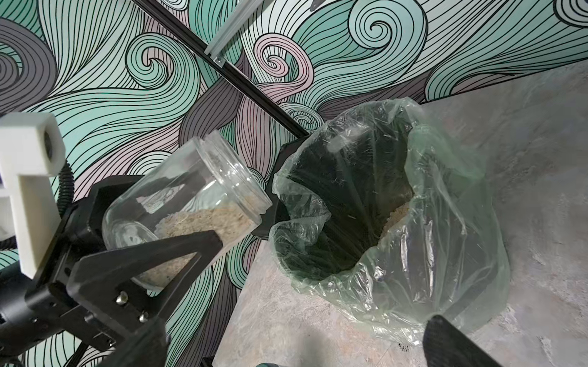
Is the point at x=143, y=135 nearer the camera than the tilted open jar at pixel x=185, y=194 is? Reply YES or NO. NO
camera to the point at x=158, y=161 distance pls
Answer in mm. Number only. 686
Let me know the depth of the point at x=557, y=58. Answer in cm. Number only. 41.6
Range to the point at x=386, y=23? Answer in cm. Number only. 49.4
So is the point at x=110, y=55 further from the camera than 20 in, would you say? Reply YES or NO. YES
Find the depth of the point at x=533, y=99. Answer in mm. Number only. 415
